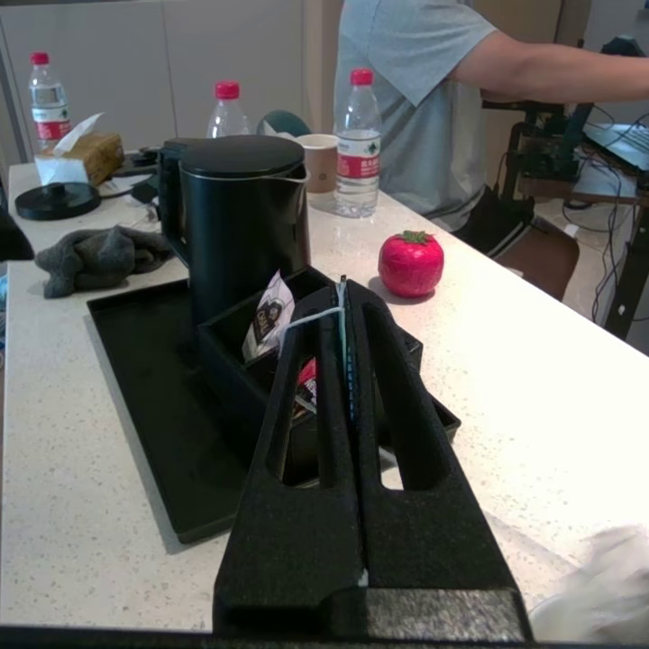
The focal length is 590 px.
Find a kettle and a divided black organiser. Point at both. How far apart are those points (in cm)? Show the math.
Kettle: pixel (235, 228), depth ≈ 54.2 cm
Divided black organiser: pixel (195, 393), depth ≈ 55.0 cm
Difference in the image plane ≈ 15.8 cm
Depth difference = 55.0 - 54.2 = 0.8 cm
Distance = √(difference in the image plane² + depth difference²) = √(15.8² + 0.8²) = 15.8 cm
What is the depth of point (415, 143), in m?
1.274
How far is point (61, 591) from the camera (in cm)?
38.0
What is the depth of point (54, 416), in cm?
53.1
